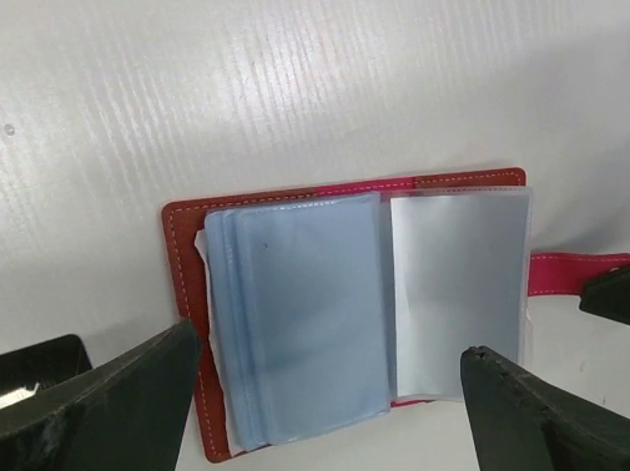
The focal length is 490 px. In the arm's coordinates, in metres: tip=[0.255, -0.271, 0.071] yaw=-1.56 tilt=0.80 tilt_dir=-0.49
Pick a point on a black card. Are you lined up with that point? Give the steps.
Black card: pixel (36, 368)
Going straight down, the gripper lands at: (283, 326)
Error right in the image ~ -0.083 m
Error up in the image ~ -0.008 m
Image right, in the arm's axes = (cos(yaw), sin(yaw)) = (cos(-1.56), sin(-1.56)) = (0.011, -1.000)
Image up, in the arm's axes = (-sin(yaw), cos(yaw)) = (1.000, 0.011)
Move = error right * image right + error up * image up = -0.083 * (0.011, -1.000) + (-0.008) * (1.000, 0.011) = (-0.009, 0.083) m
Target = tip + move = (0.255, -0.271) + (-0.009, 0.083) = (0.246, -0.188) m
Distance to move = sqrt((-0.009)**2 + 0.083**2) = 0.083 m
Lined up (within 0.02 m)? 0.083 >= 0.02, so no
